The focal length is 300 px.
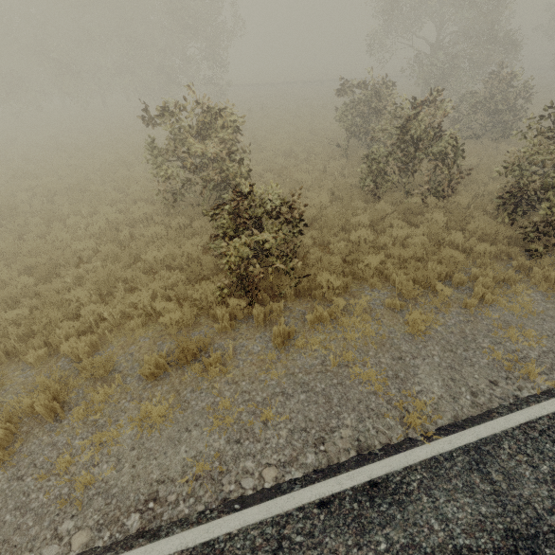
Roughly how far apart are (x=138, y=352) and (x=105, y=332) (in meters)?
1.25

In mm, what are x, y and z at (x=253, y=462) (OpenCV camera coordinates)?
(-336, 2591, 4252)

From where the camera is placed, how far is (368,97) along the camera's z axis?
1290cm

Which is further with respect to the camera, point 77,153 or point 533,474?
point 77,153

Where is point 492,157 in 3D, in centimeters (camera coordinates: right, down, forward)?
(912, -508, 1270)

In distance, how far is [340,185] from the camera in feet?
37.3

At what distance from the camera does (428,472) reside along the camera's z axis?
3.90 metres

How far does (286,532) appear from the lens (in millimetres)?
3485

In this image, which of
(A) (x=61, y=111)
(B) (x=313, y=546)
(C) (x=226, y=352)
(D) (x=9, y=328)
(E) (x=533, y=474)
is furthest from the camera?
(A) (x=61, y=111)

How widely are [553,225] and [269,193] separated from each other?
6854mm

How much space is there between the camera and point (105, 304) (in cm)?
734

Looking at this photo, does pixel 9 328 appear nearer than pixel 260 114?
Yes

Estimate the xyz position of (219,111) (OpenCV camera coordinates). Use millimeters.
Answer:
(-1589, -4551, 8308)

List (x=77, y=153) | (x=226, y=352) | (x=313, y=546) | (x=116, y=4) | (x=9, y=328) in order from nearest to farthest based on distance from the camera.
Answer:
(x=313, y=546) < (x=226, y=352) < (x=9, y=328) < (x=77, y=153) < (x=116, y=4)

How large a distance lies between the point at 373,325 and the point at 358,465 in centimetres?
280

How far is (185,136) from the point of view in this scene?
329 inches

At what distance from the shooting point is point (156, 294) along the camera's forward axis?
23.7 ft

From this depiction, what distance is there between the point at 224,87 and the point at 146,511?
102 feet

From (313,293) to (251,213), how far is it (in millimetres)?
2294

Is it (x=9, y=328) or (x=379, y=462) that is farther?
(x=9, y=328)

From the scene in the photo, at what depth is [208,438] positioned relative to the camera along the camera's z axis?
455cm
